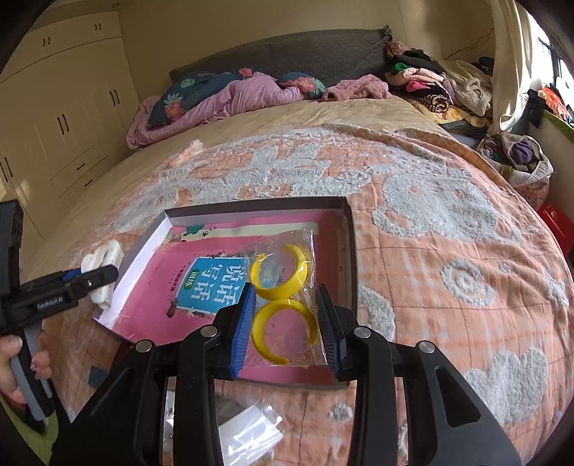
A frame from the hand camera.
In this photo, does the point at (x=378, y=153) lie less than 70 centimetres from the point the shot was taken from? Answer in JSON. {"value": true}
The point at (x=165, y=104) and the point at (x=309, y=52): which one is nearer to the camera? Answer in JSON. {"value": "point at (x=165, y=104)"}
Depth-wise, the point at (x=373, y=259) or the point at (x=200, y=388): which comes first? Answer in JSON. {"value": "point at (x=200, y=388)"}
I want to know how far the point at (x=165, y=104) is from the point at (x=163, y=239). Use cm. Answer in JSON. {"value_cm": 132.3}
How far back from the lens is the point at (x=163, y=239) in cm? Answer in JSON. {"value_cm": 34.2}
